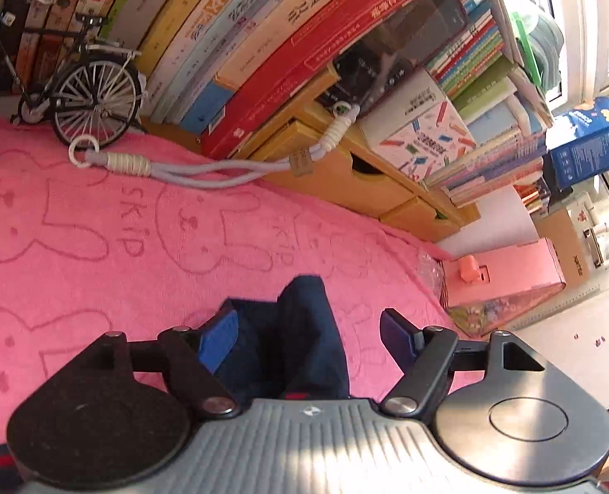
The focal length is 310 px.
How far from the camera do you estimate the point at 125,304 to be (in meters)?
0.156

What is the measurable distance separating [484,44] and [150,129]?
0.351 m

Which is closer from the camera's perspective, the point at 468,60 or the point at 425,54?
the point at 425,54

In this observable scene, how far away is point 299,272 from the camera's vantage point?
0.279 meters

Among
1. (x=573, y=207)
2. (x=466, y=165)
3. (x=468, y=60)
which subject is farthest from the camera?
(x=573, y=207)

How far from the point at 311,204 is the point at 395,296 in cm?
17.4

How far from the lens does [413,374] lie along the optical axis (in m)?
0.072

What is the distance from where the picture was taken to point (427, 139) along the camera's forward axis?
0.952 feet

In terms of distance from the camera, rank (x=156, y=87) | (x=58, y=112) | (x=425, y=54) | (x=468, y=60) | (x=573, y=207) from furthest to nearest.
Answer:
(x=573, y=207) > (x=468, y=60) > (x=425, y=54) > (x=156, y=87) > (x=58, y=112)

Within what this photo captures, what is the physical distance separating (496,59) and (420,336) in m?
0.357

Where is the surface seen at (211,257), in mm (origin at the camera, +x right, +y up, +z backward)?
(-67, -8, -216)

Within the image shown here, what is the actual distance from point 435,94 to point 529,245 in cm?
41.0

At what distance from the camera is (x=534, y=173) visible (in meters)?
0.482

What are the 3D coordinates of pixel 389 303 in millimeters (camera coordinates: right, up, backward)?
(107, -71, -375)

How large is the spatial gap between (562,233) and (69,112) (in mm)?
816

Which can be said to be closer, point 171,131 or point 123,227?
point 123,227

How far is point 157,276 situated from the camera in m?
0.179

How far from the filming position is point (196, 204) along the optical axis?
0.222 m

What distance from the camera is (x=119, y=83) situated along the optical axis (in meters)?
0.155

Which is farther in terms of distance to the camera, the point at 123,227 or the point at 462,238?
the point at 462,238

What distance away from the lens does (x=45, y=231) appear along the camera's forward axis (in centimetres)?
12.9

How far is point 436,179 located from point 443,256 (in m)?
0.212

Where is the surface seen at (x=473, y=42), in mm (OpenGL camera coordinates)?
(183, 221, -244)
